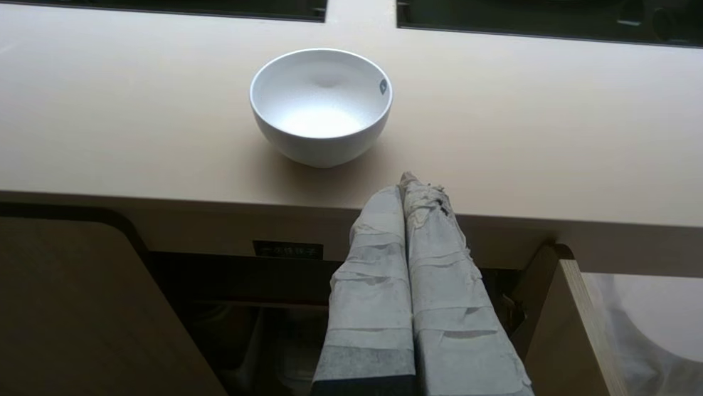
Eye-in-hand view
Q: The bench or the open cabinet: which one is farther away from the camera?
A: The open cabinet
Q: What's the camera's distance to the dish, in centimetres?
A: 42 cm
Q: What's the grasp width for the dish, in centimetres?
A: 12 cm
